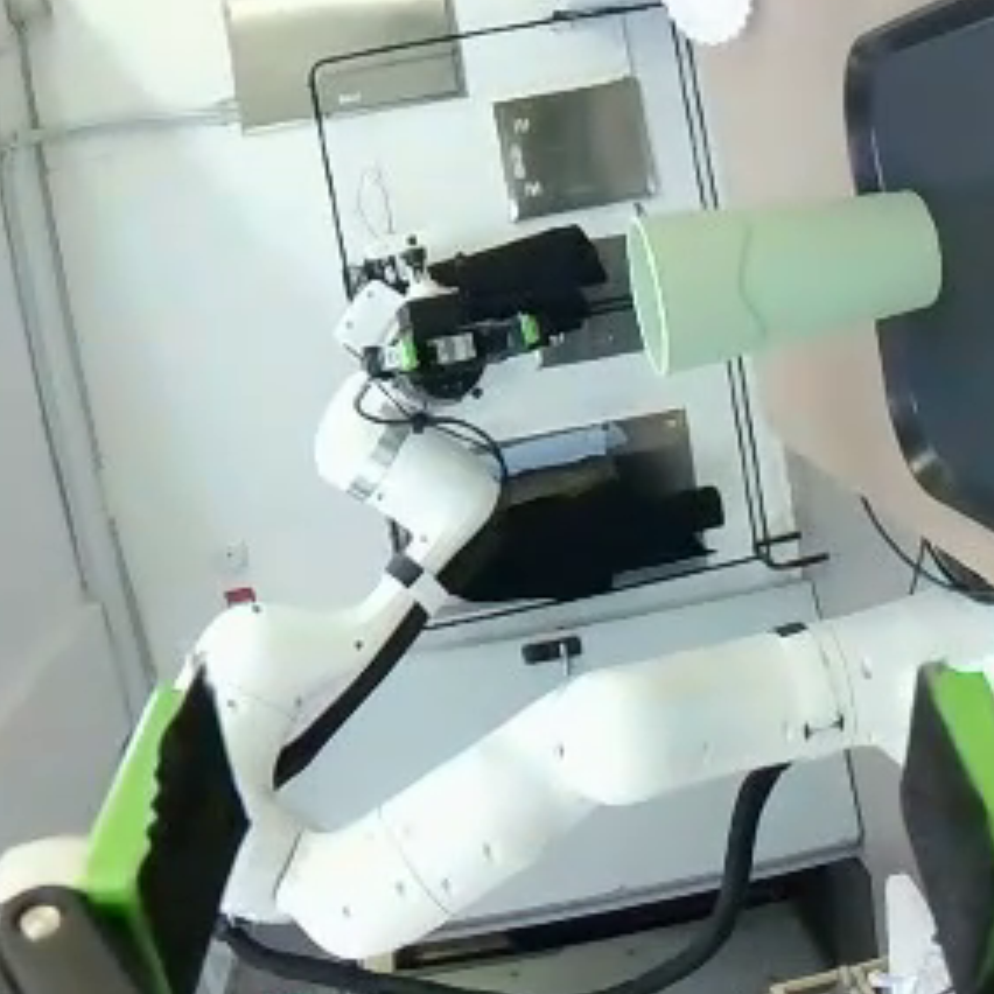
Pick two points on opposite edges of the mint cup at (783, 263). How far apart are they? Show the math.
Physical span ≈ 6.7 cm
Endpoints: (773, 209), (798, 336)
Span in pixels = √((798 − 773)² + (336 − 209)²) = 129 px
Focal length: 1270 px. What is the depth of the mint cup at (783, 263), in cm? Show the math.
Depth = focal length × physical span ÷ span in pixels = 1270 × 6.7 ÷ 129 = 66.0 cm
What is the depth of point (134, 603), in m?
4.327
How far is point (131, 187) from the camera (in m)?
4.211
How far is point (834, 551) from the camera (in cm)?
430.3
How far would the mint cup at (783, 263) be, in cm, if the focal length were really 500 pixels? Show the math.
Depth = focal length × physical span ÷ span in pixels = 500 × 6.7 ÷ 129 = 26.0 cm
